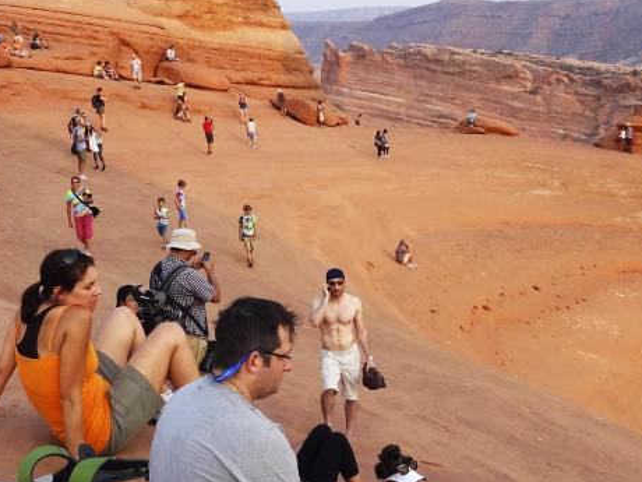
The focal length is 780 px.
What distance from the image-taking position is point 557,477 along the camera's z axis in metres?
6.99

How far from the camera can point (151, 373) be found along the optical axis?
14.9ft

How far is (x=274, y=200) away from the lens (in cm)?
1863

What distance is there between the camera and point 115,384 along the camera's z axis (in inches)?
174

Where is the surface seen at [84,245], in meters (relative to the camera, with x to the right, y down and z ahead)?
(-3.51, 0.06, 12.33)

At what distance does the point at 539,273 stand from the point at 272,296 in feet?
25.2

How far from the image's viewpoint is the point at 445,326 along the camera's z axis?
15075 millimetres

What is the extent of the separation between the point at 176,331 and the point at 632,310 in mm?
14084

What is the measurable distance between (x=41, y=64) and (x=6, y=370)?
72.9ft

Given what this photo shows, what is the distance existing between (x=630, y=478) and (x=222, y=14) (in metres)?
27.3

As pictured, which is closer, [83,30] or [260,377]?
[260,377]

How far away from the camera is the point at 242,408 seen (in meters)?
2.87

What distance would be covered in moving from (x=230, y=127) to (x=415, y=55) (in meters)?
32.7

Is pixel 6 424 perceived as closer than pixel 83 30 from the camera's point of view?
Yes

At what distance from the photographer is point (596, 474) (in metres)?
7.25

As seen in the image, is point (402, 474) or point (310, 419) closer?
point (402, 474)

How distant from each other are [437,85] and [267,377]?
170ft

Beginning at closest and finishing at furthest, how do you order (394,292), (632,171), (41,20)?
(394,292)
(632,171)
(41,20)

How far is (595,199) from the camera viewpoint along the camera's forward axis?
21076 mm

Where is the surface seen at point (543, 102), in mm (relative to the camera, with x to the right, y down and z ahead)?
(14870, -9237, 51005)

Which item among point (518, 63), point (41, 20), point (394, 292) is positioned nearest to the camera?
point (394, 292)

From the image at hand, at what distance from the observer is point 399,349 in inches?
417

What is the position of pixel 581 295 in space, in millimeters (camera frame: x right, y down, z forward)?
(5841, 1224, 17051)
